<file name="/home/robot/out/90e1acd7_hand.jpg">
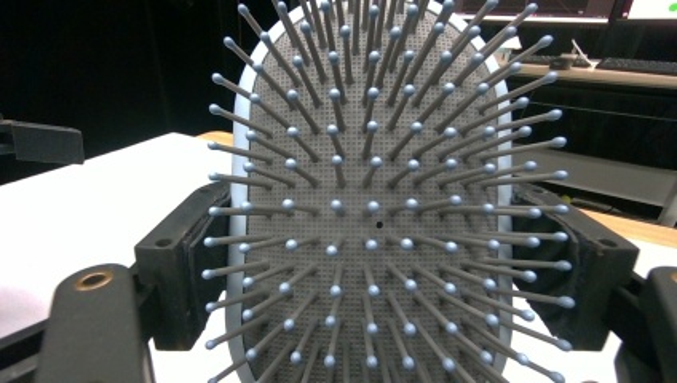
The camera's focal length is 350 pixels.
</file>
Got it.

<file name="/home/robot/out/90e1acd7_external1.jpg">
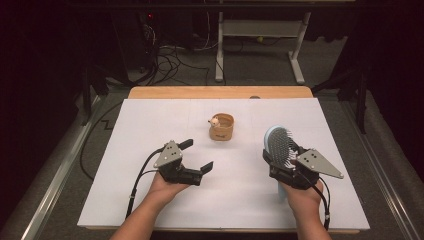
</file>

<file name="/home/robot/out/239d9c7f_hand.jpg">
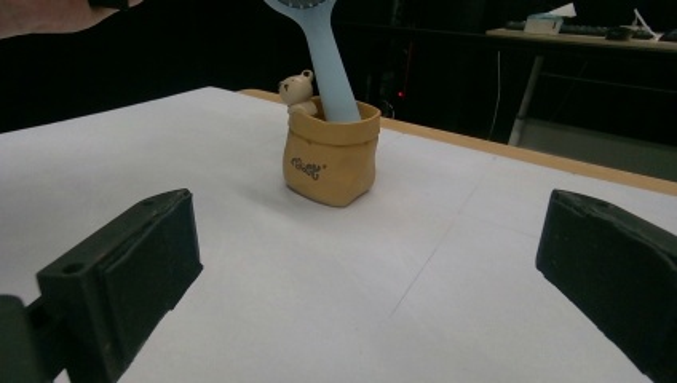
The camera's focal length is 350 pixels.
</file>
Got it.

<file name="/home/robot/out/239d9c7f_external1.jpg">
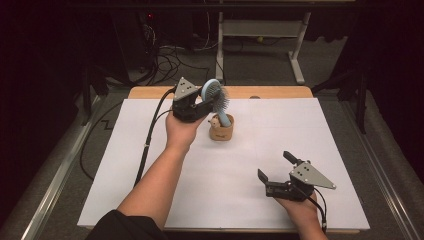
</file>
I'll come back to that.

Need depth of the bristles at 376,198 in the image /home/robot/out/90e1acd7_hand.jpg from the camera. approximately 8.3 cm
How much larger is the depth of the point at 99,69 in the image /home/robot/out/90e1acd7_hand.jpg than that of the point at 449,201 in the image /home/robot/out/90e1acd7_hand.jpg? approximately 107.8 cm
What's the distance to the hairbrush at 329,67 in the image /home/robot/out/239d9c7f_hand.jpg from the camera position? approximately 26.5 cm
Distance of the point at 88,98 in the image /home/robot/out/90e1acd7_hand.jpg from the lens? approximately 114.5 cm
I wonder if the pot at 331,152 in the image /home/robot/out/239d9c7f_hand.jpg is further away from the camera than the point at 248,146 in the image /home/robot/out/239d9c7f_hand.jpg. no
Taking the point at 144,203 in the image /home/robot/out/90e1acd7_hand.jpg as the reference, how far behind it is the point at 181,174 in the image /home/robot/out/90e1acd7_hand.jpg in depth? approximately 7.6 cm
